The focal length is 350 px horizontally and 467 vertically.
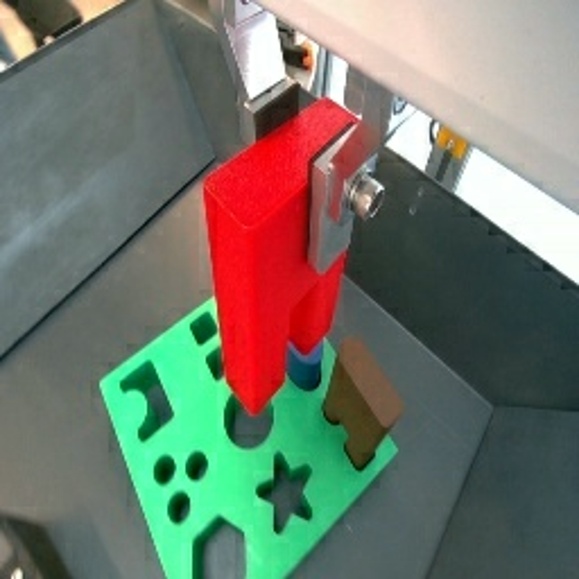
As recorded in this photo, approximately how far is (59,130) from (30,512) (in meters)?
0.356

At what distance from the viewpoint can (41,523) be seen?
369 millimetres

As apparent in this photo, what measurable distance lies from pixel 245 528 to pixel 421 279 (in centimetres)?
28.9

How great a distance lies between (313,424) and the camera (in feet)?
1.206

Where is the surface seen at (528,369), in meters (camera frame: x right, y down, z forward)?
(0.268, 0.066, 0.382)

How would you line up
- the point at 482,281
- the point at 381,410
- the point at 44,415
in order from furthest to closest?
the point at 44,415 > the point at 482,281 > the point at 381,410

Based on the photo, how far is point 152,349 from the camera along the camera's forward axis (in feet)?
1.308

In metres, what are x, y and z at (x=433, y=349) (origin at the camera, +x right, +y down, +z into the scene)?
(0.195, 0.058, 0.456)

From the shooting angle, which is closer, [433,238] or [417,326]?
[433,238]

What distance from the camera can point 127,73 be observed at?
0.518 meters

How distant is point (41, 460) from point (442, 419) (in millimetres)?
465

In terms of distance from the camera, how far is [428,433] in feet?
1.363

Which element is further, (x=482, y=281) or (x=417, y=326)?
(x=417, y=326)

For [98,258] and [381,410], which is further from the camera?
[98,258]

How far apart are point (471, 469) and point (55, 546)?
17.76 inches

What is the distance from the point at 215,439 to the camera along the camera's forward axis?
359 millimetres

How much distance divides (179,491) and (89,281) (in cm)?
27.7

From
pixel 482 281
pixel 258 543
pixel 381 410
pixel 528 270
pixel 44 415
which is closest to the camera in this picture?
pixel 381 410

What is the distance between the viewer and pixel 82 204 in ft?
1.593

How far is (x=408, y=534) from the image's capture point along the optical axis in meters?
0.371

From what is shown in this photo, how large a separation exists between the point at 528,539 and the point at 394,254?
25.2 centimetres

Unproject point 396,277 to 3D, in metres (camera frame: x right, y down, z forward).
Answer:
(0.146, -0.012, 0.452)

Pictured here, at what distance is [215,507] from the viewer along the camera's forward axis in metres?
0.334
